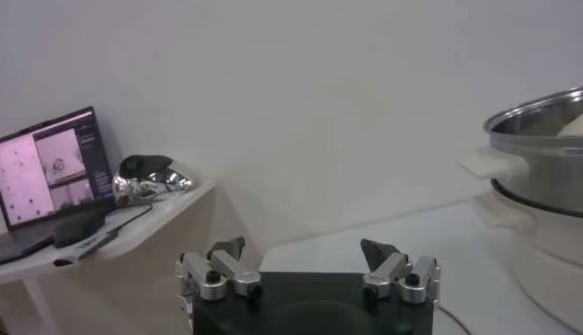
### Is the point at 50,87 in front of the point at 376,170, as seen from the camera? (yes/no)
No.

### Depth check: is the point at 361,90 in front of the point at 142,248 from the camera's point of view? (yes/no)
Yes.

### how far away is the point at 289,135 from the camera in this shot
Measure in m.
0.692 m.

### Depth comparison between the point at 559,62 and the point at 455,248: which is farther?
The point at 559,62.

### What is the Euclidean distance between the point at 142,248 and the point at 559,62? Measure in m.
1.049 m.

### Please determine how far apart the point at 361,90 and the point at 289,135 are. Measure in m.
0.185 m.

